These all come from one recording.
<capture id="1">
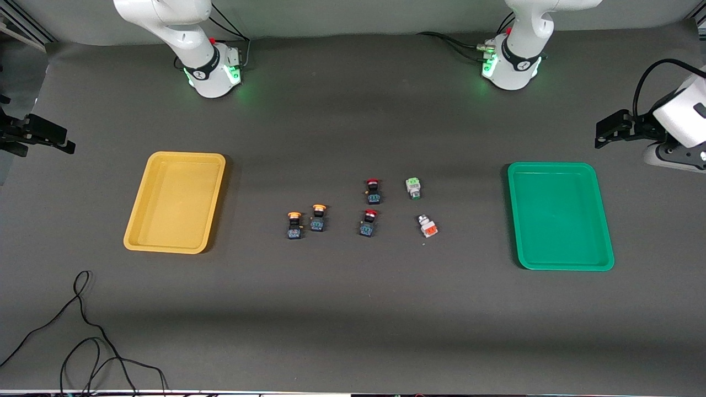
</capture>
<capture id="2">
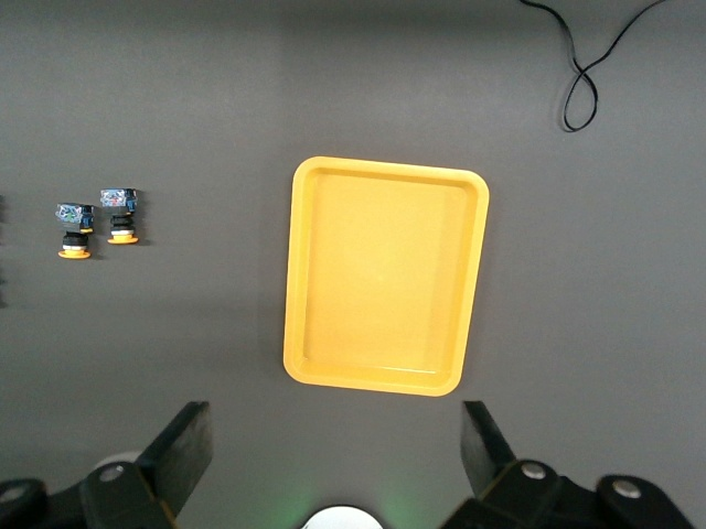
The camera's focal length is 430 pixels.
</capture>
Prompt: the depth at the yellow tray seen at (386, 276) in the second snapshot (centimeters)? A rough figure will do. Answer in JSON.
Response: {"estimate_cm": 63}

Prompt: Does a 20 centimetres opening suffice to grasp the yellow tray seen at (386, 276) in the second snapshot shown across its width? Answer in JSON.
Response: {"estimate": false}

